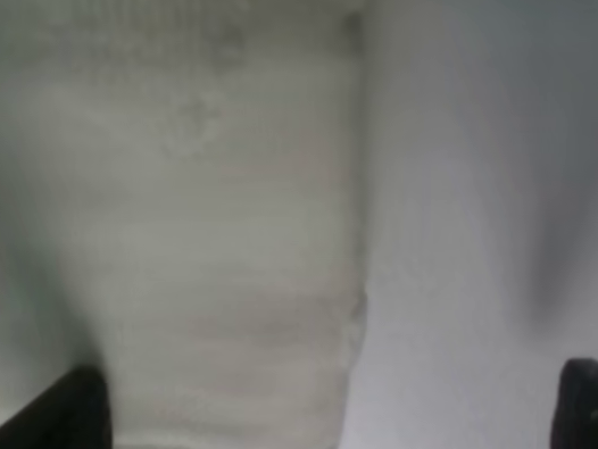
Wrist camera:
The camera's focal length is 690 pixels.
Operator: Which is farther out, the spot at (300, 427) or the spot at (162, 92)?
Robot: the spot at (300, 427)
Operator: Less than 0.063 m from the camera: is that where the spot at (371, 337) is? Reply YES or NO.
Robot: NO
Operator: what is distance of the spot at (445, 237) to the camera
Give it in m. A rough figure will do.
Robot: 0.12 m
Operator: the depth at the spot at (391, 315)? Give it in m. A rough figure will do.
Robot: 0.12 m
